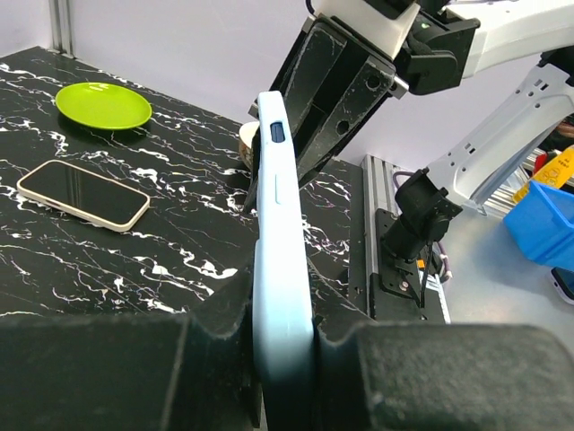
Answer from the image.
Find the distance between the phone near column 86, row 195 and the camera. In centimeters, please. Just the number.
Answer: 46.5
